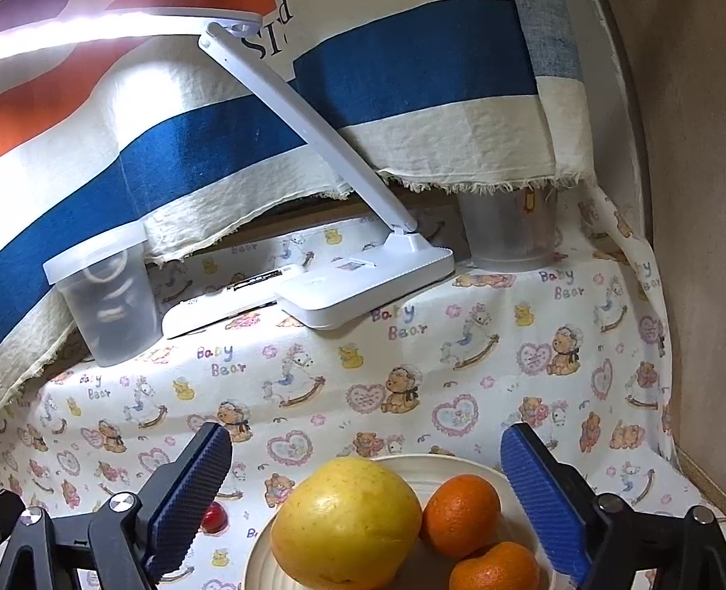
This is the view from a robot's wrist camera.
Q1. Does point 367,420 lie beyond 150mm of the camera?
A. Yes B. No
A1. A.

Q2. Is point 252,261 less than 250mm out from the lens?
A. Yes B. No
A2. B.

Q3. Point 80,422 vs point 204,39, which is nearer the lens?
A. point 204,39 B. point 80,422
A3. A.

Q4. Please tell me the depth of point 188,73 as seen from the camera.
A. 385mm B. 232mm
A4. B.

